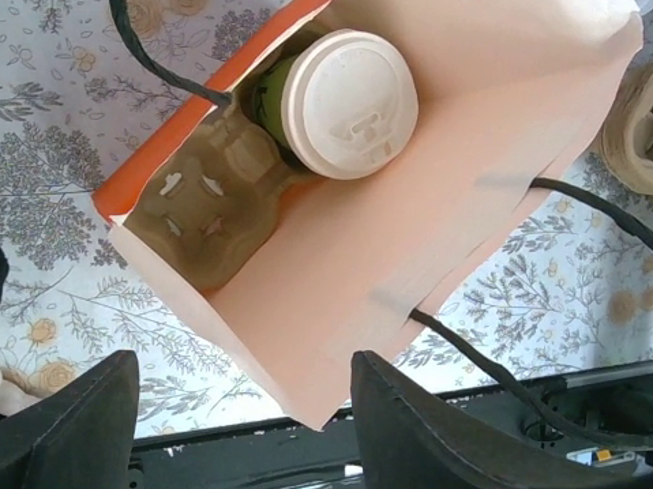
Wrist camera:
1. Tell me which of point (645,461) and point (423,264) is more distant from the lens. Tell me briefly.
Point (645,461) lies farther out.
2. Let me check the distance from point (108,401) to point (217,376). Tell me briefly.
roughly 390 millimeters
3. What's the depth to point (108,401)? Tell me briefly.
It's 110 millimeters away.
